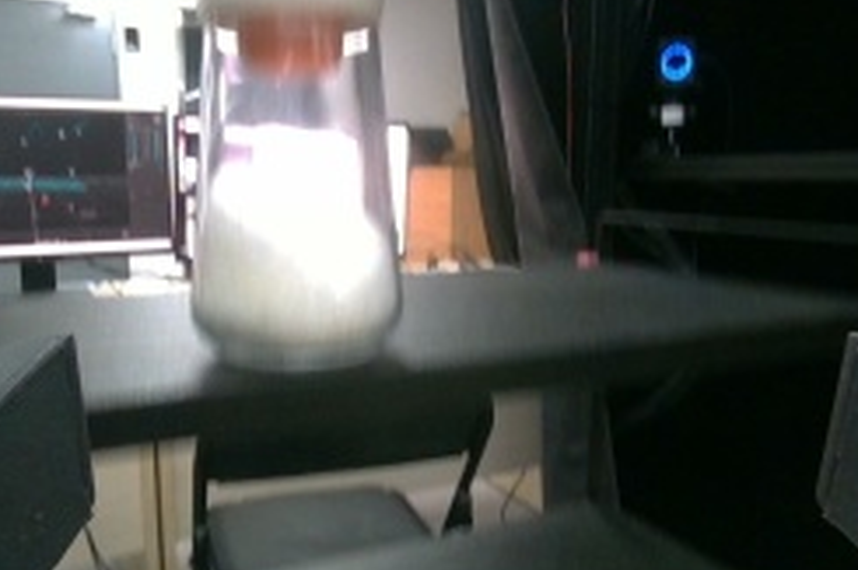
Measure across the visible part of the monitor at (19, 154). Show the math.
Physical size ≈ 34.0 cm
Endpoints: (16, 256), (21, 99)
Apparent size = √((21 - 16)² + (256 - 99)²) = 157 px
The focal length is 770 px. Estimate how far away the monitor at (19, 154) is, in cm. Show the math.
Distance from the camera = focal length · physical size / apparent size = 770 · 34.0 / 157 = 166.8 cm
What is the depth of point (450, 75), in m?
3.88
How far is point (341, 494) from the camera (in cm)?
136.4
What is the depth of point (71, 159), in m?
1.70
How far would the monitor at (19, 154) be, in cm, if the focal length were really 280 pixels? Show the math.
Distance from the camera = focal length · physical size / apparent size = 280 · 34.0 / 157 = 60.6 cm
